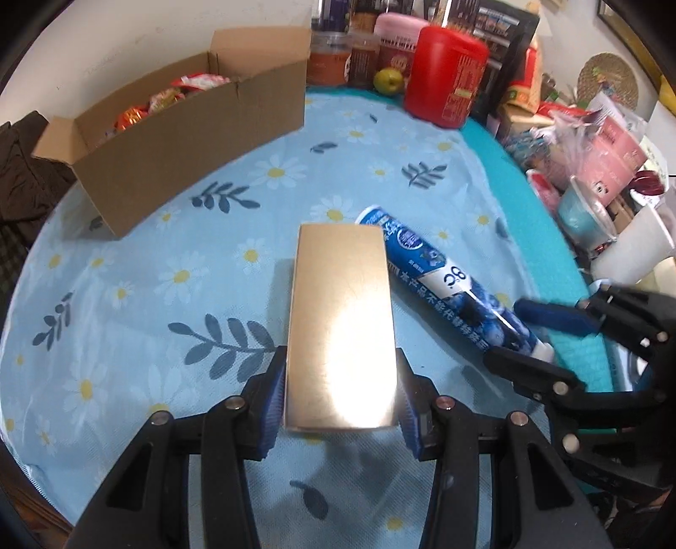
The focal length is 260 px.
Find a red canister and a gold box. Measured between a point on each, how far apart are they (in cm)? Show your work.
Red canister: pixel (444, 76), depth ≈ 23.2 cm
Gold box: pixel (341, 321), depth ≈ 9.7 cm
Gap across the image ≈ 31.5 cm
Depth gap = 23.2 − 9.7 = 13.5 cm
Straight-line distance = √(gap across the image² + depth gap²) = √(31.5² + 13.5²) = 34.3 cm
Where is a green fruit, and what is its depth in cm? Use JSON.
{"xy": [387, 80], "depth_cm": 32.1}
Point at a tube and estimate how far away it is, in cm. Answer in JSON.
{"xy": [444, 283], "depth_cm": 13.2}
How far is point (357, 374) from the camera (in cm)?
8.8
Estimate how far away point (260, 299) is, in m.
0.146
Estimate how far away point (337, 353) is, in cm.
9.1
